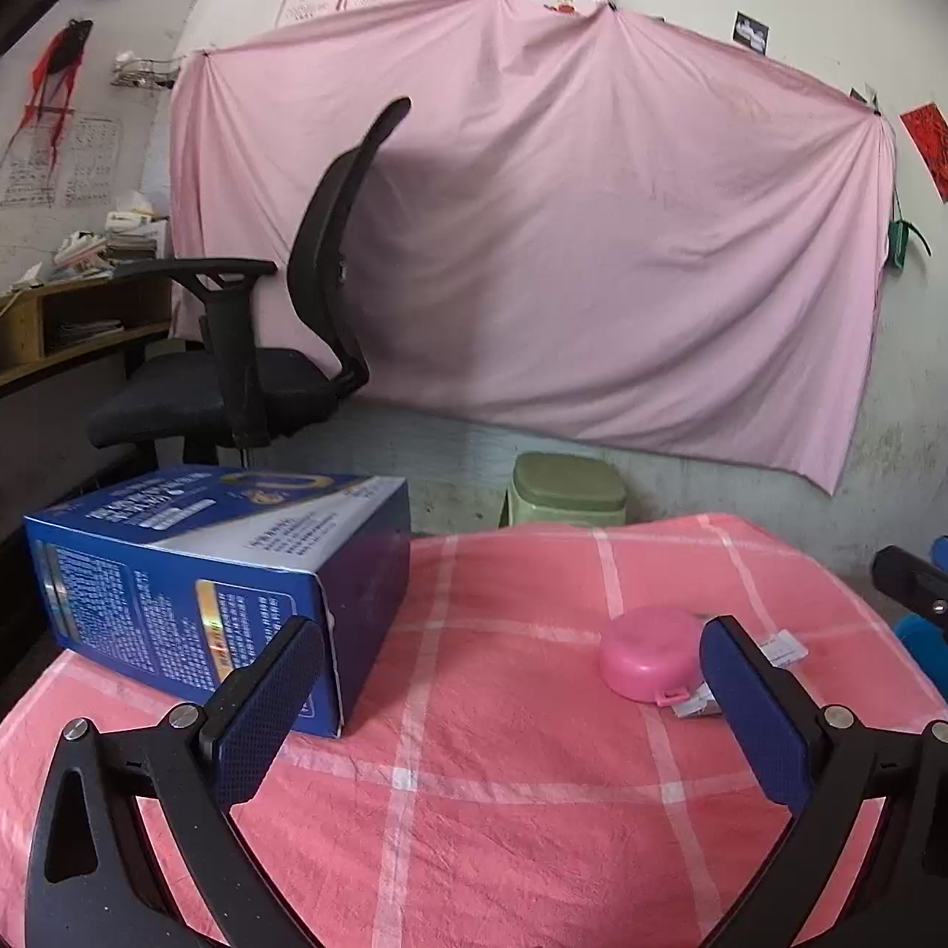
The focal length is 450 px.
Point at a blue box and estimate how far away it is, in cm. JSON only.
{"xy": [170, 574], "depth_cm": 12.3}
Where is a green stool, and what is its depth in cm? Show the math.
Position in the image: (555, 488)
Opposite edges: (508, 489), (625, 491)
Apparent span = √((625 − 508)² + (491 − 489)²) = 117 px
Physical span ≈ 24.0 cm
Distance from the camera = focal length × physical span ÷ apparent span = 450 × 24.0 ÷ 117 = 92.3 cm
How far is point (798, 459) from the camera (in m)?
1.033
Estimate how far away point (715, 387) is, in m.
0.949
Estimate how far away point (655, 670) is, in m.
0.180
